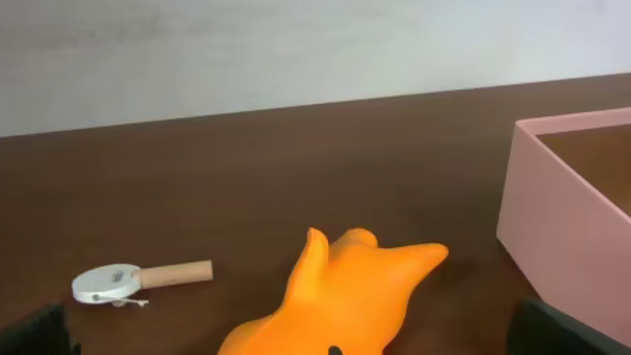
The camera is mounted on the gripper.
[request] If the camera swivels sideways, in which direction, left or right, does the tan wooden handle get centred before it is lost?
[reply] Left
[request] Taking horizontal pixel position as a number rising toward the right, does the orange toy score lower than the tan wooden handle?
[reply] No
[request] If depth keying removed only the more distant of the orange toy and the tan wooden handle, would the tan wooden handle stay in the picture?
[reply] No
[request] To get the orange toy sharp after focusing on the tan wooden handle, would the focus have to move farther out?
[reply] No
